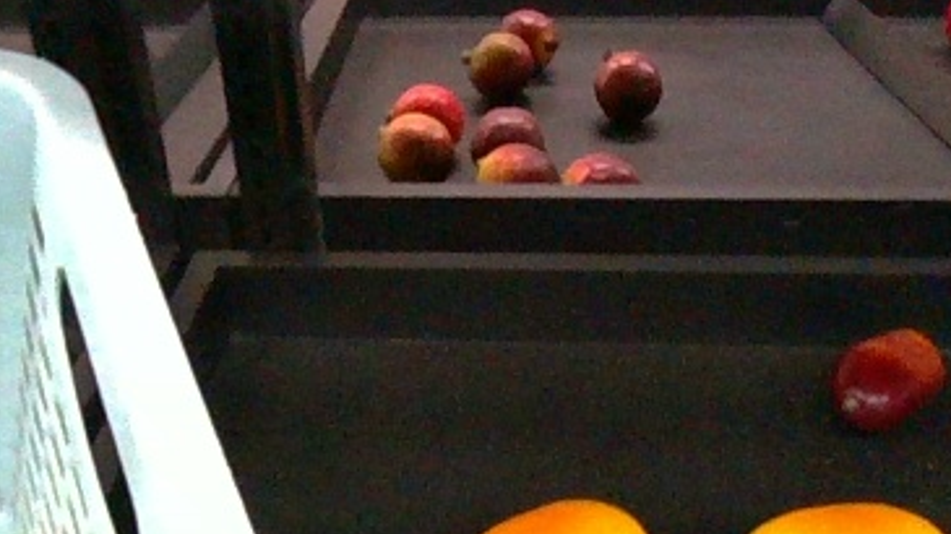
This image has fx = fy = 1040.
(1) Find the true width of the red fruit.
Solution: ~0.064 meters
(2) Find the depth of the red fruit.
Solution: ~0.738 meters
